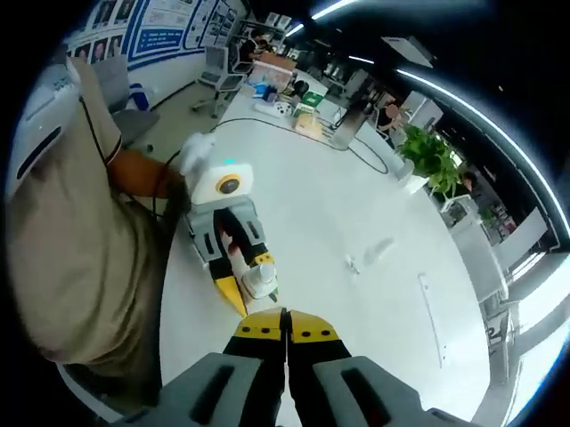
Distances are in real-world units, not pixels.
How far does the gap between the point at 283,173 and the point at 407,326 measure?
46.2cm

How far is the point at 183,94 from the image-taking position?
212.4cm

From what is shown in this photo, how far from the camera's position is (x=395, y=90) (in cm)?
374.4

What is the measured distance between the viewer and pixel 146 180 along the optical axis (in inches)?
10.69

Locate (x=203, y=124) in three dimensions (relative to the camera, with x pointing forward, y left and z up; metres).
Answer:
(1.817, 1.043, 1.115)

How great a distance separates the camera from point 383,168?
0.83 m

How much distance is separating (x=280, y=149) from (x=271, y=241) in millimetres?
314

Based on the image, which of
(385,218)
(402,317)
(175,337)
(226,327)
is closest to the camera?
(175,337)

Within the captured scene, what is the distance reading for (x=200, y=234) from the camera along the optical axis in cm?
19.3

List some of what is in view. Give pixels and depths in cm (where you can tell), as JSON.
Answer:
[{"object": "potted plant", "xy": [427, 156], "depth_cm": 62.3}, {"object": "cover", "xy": [371, 253]}, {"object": "bottle", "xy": [259, 275], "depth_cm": 15.4}]

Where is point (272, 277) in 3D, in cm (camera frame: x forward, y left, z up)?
(15.5, 1.8, -4.9)

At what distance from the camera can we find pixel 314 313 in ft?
0.86

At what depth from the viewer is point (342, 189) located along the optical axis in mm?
519

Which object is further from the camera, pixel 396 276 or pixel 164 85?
pixel 164 85

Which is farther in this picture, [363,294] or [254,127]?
[254,127]

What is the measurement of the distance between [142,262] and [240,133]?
41.8 cm

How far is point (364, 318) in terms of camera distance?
0.29 metres

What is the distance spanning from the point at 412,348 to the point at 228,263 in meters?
0.41
